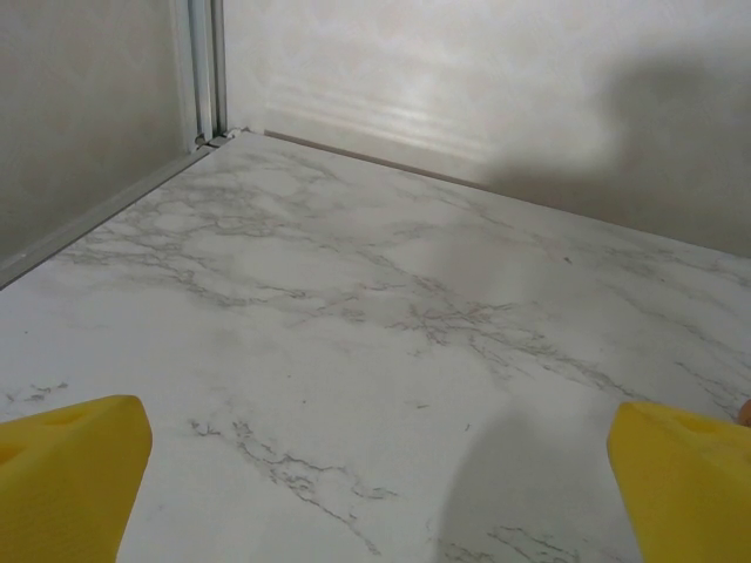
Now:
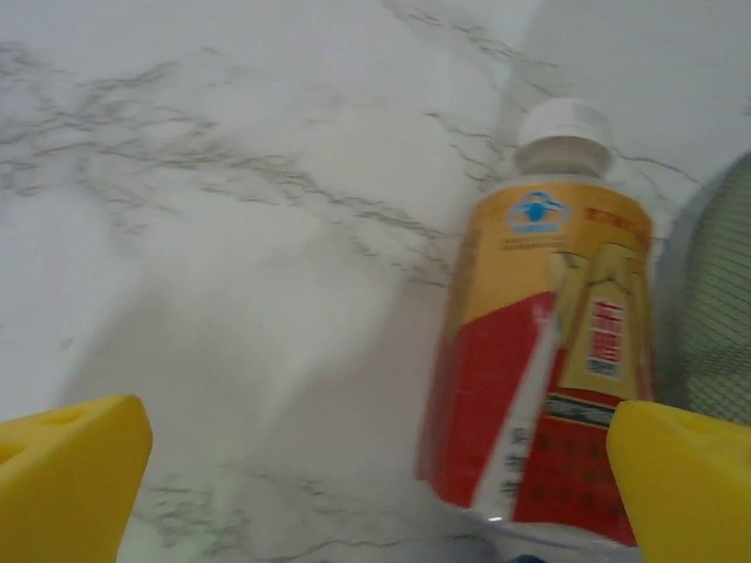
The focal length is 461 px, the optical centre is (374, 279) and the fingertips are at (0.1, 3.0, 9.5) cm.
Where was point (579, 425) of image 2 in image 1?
out of view
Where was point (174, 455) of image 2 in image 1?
[547, 520]
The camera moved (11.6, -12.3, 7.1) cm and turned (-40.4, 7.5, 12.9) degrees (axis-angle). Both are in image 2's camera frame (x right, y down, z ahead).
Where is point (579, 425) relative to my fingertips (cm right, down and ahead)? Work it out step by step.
Same point in image 1: out of view, so can't triangulate
Estimated depth ~ 11.1 cm
Right of the camera = (x - centre x) * depth / focal length = (579 - 374) * 11.1 / 461 = 4.9 cm
Down from the camera = (y - centre y) * depth / focal length = (425 - 279) * 11.1 / 461 = 3.5 cm
From the fingertips = (right, down, depth) - fingertips = (4.9, 3.5, 11.1) - (0.1, 3.0, 9.5) = (4.8, 0.5, 1.6) cm
Would the fingertips close on that exact spot? maybe
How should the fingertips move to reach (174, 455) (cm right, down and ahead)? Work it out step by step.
Same point in image 1: (547, 520)
Lens distortion: small
With the camera's turn undone = (547, 520) rotated by (40.4, -7.5, -12.9) degrees = (479, 141)
Disparity in y = 141 - 455 = -314 px
Pixels from centre = 141 - 279 = -138 px
Depth = (focal length * move down - pixels from centre * move ahead) / disparity = (461 * (-12.3) - (-138) * 7.1) / (-314) = (-5670.3 - (-979.8)) / (-314) = -4690.5 / (-314) = 14.9 cm
Right of the camera = (x - centre x) * depth / focal length = (174 - 374) * 14.9 / 461 = -6.5 cm
Down from the camera = (y - centre y) * depth / focal length = (455 - 279) * 14.9 / 461 = 5.7 cm
From the fingertips = (right, down, depth) - fingertips = (-6.5, 5.7, 14.9) - (0.1, 3.0, 9.5) = (-6.6, 2.7, 5.4) cm
Would the fingertips close on that exact spot? no
